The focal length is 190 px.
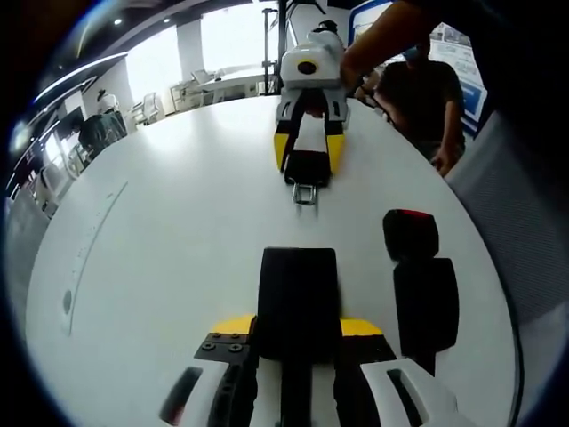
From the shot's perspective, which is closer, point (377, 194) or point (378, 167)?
point (377, 194)

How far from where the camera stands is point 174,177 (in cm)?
23.3

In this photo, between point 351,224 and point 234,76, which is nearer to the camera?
point 351,224

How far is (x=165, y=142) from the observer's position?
1.089ft

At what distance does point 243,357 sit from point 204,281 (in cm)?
9.1

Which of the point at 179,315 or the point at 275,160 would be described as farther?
the point at 275,160

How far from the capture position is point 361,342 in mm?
73

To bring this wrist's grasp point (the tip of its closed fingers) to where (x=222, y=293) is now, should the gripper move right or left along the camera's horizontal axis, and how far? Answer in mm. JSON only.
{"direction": "left", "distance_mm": 58}

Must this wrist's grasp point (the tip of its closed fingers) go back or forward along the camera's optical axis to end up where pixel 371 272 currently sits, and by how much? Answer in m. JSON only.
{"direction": "forward", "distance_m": 0.028}

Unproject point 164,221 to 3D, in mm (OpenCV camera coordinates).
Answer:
(-144, -5, 179)

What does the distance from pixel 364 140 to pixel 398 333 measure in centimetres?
30.3

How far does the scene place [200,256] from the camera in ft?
0.502

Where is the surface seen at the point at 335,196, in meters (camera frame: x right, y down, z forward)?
(0.047, -0.033, 0.199)

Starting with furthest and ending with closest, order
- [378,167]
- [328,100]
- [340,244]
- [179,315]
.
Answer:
[378,167], [328,100], [340,244], [179,315]

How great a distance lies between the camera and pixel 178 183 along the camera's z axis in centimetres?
22.2

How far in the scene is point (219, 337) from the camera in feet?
0.250

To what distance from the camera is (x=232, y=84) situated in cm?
150.0

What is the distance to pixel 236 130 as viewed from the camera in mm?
325

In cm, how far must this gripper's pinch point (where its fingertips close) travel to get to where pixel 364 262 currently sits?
7.2

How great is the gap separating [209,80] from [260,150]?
2.789 m

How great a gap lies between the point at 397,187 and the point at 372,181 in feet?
0.121

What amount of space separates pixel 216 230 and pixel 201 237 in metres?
0.017

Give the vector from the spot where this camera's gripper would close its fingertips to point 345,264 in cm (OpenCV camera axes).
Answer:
(4.0, -2.7, 3.3)

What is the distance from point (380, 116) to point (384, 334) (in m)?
0.517

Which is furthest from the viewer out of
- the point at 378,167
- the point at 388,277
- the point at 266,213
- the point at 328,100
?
the point at 378,167

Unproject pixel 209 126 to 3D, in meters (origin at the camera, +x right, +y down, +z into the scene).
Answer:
(-0.191, -0.230, 0.359)

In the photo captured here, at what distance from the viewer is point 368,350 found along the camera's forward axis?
66 millimetres
